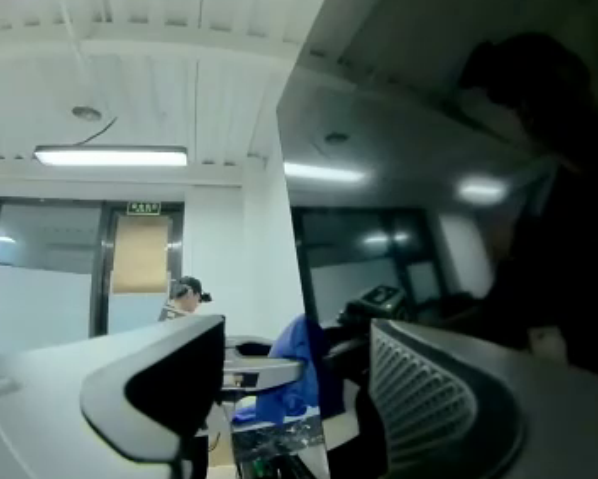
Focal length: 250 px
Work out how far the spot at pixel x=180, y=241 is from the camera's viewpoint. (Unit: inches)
104.0 inches

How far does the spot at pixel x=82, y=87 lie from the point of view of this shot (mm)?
1320 millimetres

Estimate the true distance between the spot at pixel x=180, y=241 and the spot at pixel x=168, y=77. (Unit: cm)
168.5 centimetres

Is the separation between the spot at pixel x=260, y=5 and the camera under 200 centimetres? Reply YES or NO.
YES

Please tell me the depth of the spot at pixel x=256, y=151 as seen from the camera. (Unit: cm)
247.5 centimetres

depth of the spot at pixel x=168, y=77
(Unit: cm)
146.2 centimetres

